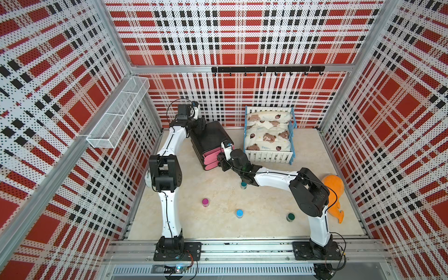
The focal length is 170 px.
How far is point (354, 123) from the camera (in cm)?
95.3
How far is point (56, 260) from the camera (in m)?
0.544
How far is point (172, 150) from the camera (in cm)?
62.5
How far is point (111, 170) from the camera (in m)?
0.790
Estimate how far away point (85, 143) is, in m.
0.615
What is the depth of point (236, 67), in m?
0.909
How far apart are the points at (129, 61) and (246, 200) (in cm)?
93.9
